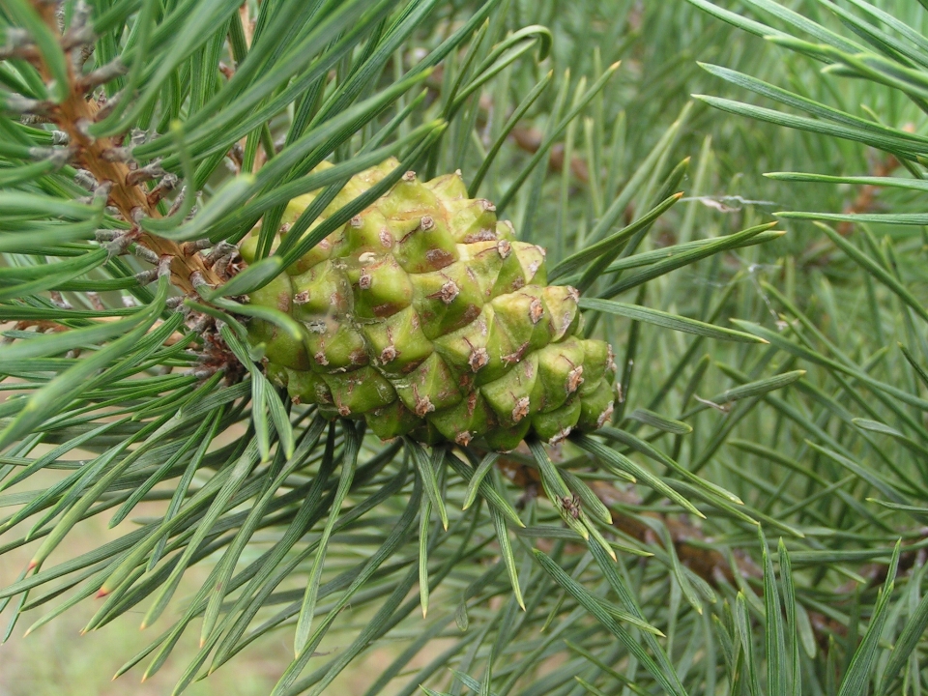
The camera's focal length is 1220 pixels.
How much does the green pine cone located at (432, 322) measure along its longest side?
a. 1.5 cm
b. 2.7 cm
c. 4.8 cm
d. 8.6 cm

c. 4.8 cm

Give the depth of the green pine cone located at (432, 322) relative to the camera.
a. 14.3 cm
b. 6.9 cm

a. 14.3 cm

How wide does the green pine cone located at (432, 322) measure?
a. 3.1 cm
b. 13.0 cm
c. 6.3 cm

a. 3.1 cm

